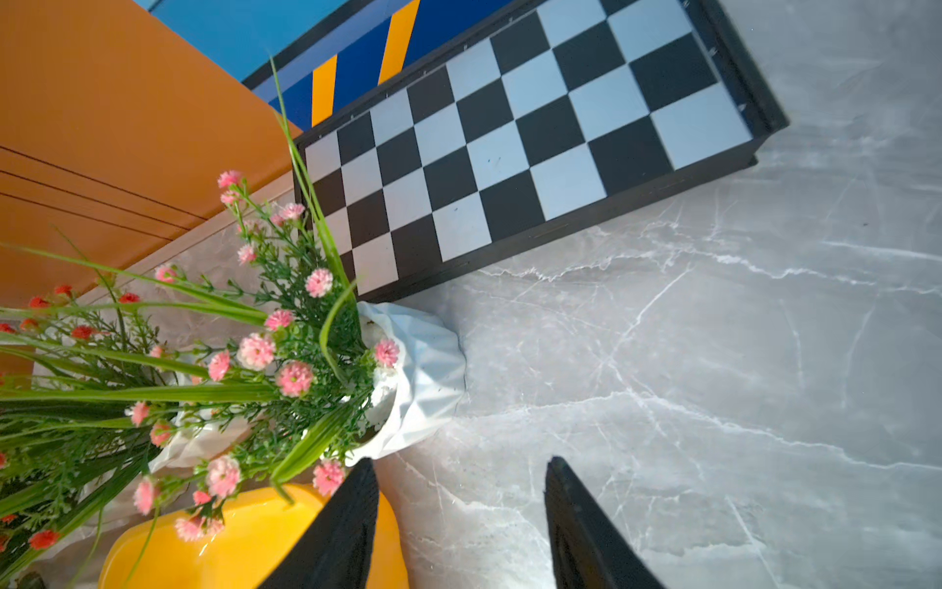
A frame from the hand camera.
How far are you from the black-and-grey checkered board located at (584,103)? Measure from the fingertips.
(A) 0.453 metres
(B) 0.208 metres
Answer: B
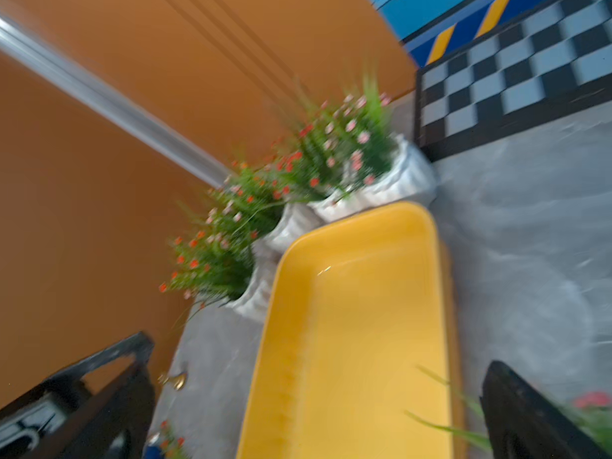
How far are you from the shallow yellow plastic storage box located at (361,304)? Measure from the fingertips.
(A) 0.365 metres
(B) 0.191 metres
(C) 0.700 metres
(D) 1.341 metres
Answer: A
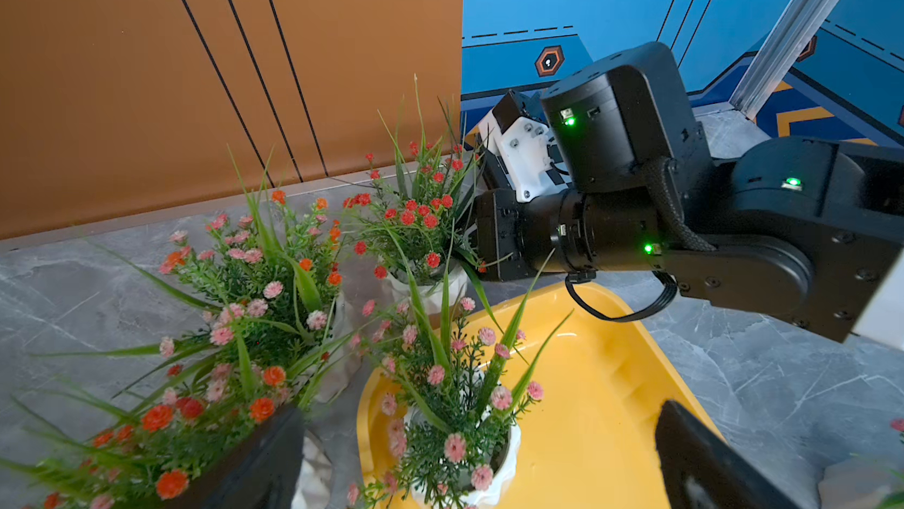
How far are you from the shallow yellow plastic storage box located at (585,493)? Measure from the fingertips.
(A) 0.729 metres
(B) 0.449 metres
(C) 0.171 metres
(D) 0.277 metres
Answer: D
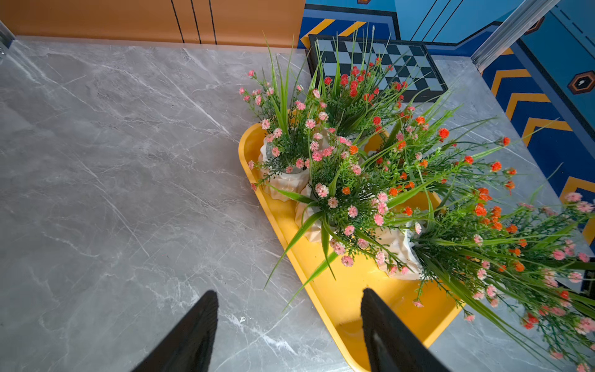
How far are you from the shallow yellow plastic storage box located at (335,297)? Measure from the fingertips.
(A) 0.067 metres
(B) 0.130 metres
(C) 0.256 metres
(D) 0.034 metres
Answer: C
